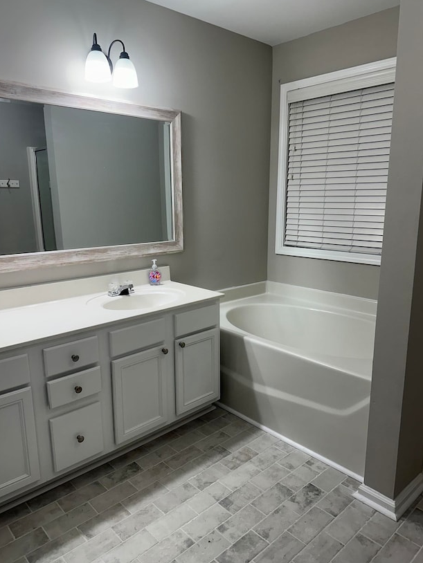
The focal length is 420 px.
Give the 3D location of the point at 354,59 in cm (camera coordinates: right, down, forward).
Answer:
(91, -141, 264)

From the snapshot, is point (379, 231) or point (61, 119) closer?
point (61, 119)

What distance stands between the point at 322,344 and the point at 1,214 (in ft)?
7.17

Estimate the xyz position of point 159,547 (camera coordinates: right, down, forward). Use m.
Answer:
(-0.20, 1.02, 1.61)

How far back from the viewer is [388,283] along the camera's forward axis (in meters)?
1.62

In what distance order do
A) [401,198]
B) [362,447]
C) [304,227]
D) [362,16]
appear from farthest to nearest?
[304,227]
[362,16]
[362,447]
[401,198]

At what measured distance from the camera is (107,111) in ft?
7.53

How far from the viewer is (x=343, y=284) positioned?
9.60 feet

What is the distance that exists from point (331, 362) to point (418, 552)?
0.82 metres

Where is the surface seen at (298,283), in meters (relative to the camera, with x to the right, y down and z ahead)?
(0.67, 0.01, 3.22)

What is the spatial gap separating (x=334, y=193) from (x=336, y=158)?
0.77 feet

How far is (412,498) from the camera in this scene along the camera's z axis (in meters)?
1.83

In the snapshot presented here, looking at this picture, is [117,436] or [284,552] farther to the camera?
[117,436]

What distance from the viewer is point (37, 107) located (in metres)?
2.06

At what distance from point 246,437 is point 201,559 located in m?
0.82

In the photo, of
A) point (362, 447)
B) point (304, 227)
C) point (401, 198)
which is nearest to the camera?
point (401, 198)

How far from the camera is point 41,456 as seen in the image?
1769 mm

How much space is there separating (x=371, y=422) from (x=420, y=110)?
4.08 feet

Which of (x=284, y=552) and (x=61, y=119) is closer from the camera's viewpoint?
(x=284, y=552)

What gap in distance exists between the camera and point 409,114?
1.49 meters

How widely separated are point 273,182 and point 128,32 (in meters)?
1.47

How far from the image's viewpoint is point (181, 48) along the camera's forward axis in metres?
2.57

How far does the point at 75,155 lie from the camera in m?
2.24
